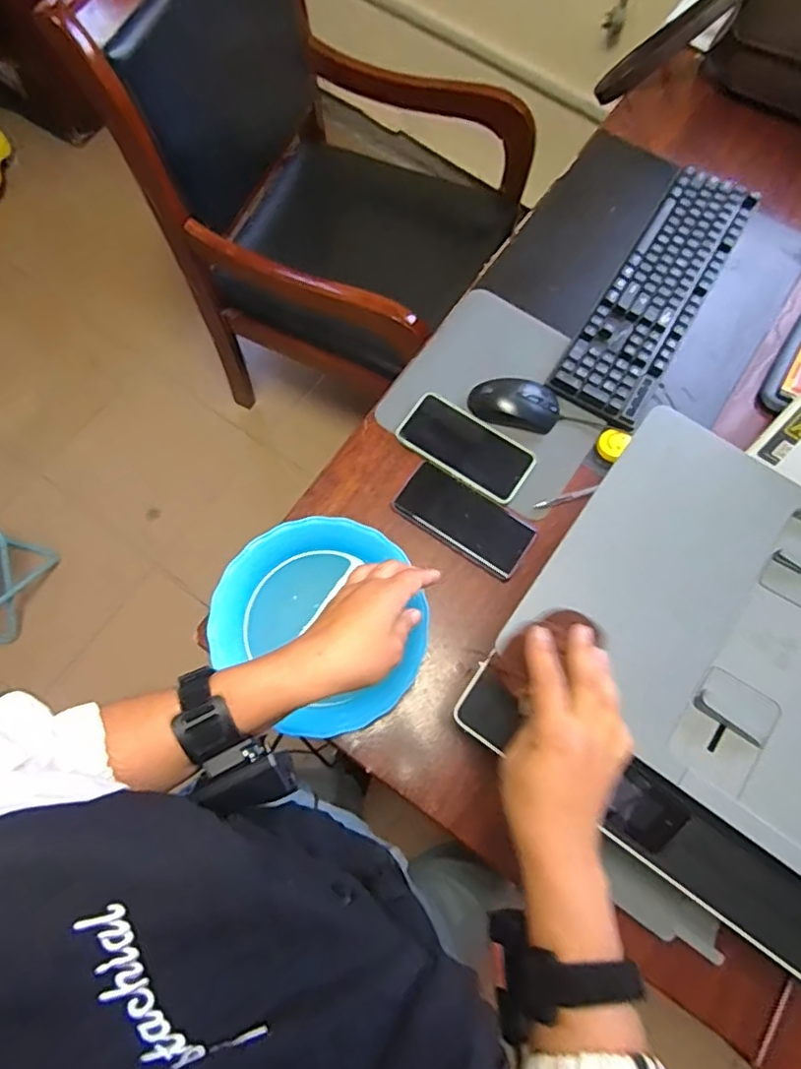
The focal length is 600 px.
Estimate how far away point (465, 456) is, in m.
0.74
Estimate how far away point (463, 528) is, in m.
0.71
